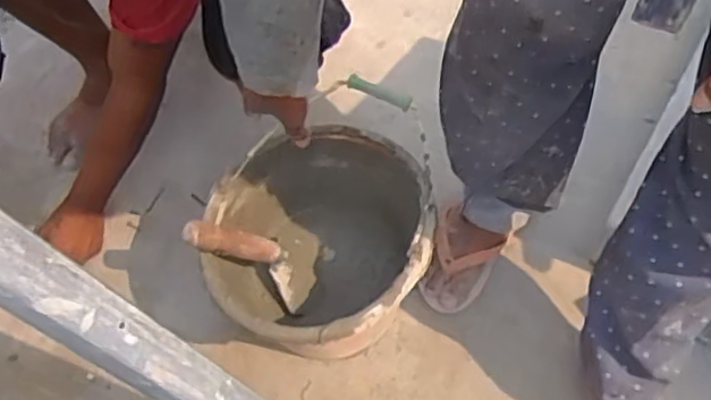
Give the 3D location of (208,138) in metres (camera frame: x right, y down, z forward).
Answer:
(-0.241, -0.100, 1.157)

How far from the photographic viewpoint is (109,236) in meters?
1.056

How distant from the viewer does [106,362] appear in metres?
0.449

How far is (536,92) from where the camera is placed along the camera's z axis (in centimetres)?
67.6

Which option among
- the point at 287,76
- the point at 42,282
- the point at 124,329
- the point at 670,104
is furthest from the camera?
the point at 670,104

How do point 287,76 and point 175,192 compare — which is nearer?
point 287,76

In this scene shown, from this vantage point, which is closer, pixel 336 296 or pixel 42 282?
pixel 42 282

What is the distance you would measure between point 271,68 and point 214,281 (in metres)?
0.299

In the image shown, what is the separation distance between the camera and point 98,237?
104.3 cm

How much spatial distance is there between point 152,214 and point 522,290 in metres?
0.570

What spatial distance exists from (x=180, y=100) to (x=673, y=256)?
0.808m

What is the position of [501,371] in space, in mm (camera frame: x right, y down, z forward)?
(191, 223, 920)

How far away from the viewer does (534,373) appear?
0.918 meters

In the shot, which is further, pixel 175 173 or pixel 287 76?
pixel 175 173

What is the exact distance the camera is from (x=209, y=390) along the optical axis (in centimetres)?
49.9

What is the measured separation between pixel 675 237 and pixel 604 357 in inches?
7.46

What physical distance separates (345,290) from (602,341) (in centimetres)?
32.8

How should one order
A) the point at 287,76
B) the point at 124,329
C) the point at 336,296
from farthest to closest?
1. the point at 336,296
2. the point at 287,76
3. the point at 124,329

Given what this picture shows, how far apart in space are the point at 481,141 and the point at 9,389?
27.41 inches

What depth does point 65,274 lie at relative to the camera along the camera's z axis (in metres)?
0.412

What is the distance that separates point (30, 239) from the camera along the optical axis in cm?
39.7

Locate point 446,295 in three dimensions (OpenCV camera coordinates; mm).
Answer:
(124, 130, 961)

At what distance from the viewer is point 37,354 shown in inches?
37.71
